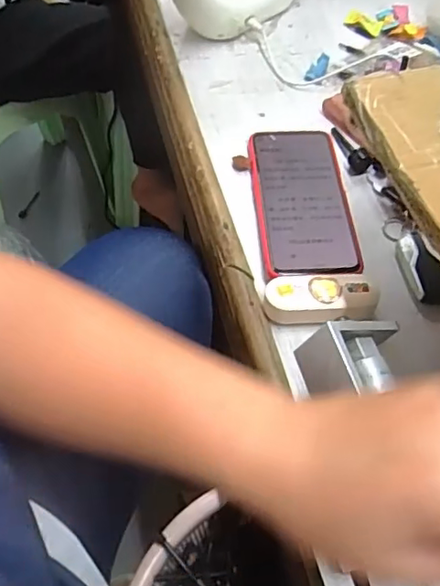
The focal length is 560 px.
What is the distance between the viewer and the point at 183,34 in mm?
595

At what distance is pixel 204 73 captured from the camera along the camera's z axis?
56.3cm

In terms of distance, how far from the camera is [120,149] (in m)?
1.150

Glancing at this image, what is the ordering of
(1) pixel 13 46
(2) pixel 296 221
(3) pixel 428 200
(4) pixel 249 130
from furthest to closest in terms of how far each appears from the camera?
(1) pixel 13 46 > (4) pixel 249 130 > (2) pixel 296 221 > (3) pixel 428 200

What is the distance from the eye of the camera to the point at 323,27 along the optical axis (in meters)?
0.603

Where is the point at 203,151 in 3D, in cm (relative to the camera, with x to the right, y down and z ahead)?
(-1.4, -12.6, 49.6)

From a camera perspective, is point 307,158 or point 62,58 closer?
point 307,158

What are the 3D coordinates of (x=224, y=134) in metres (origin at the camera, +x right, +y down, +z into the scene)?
(0.004, -0.149, 0.527)

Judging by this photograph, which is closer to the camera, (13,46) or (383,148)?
(383,148)

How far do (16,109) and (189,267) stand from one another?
2.003 ft

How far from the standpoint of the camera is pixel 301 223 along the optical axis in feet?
1.499

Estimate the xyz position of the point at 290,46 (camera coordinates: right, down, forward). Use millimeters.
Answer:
(75, -264, 598)

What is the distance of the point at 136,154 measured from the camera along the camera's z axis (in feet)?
3.242

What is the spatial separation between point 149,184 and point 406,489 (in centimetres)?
98.4

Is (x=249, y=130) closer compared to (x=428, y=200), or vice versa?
(x=428, y=200)

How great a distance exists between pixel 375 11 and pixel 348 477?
1.886 ft

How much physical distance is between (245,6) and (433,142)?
343 millimetres

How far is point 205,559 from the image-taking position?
52.5 centimetres

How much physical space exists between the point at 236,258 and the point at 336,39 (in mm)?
306

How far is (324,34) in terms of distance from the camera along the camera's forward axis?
596 millimetres

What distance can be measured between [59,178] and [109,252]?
1.186 meters

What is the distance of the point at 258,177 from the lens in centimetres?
48.8

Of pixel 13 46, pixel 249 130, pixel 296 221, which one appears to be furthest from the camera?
pixel 13 46
